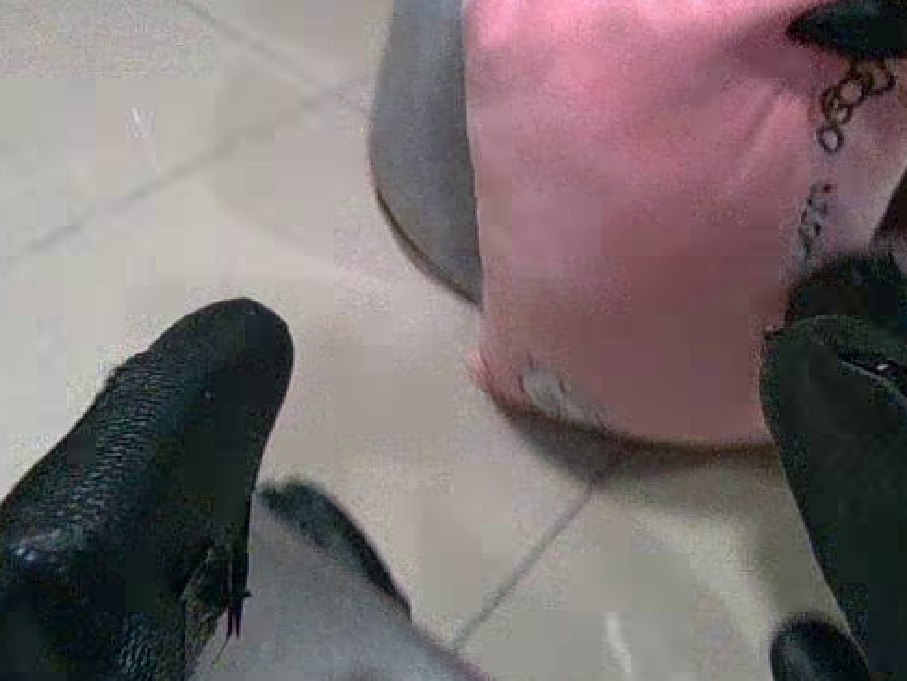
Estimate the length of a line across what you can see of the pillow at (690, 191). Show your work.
Real size: about 23.9 cm
Edge pixels: (473, 162), (880, 218)
Size in the image = sqrt((880 - 473)^2 + (218 - 162)^2) = 411 px
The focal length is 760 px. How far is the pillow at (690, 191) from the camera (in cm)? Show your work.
Depth = focal length * real size / size in the image = 760 * 23.9 / 411 = 44.2 cm
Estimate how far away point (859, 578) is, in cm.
8.0
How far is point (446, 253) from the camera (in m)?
0.73
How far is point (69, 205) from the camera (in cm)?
82.6
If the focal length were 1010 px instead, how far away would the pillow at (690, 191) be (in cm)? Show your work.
Depth = focal length * real size / size in the image = 1010 * 23.9 / 411 = 58.7 cm
